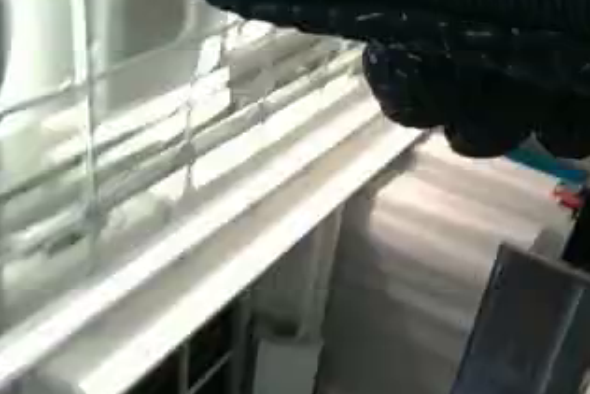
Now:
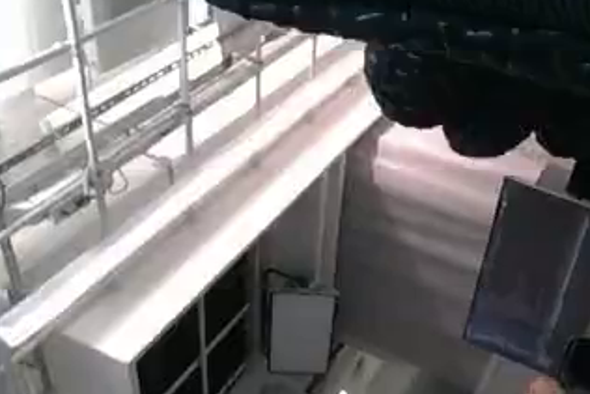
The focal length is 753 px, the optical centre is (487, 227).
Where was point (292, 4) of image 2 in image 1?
on the gripper
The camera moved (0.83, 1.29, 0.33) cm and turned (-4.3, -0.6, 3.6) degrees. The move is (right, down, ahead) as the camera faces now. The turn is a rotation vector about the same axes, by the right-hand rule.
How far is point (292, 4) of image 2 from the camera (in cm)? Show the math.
In image 1: it moves with the camera, so can't triangulate
Depth ≈ 7.8 cm
